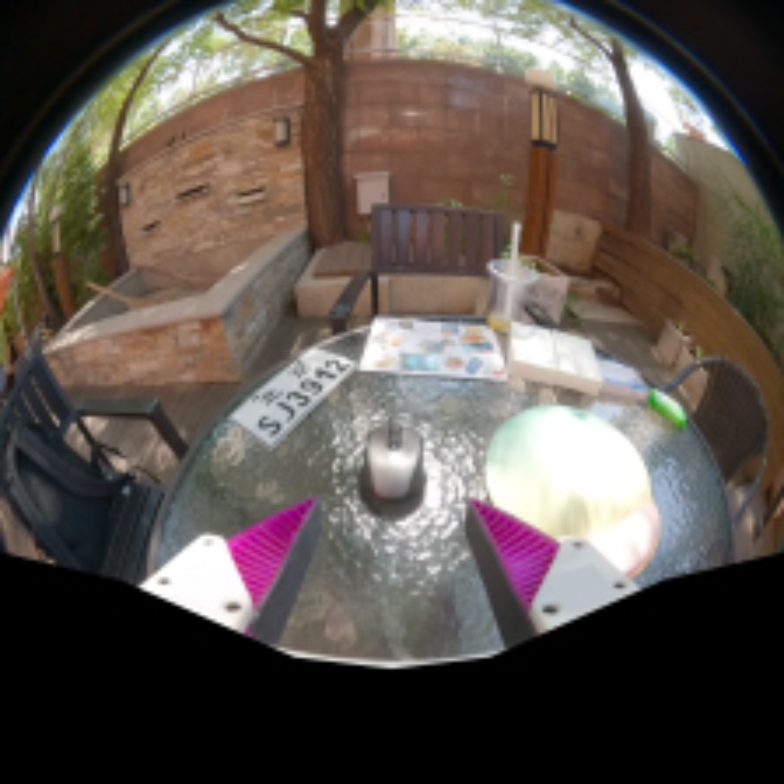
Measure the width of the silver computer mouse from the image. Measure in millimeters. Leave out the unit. 50
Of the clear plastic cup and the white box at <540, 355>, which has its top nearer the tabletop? white box
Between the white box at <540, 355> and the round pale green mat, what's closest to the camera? round pale green mat
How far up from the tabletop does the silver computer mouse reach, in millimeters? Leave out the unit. 36
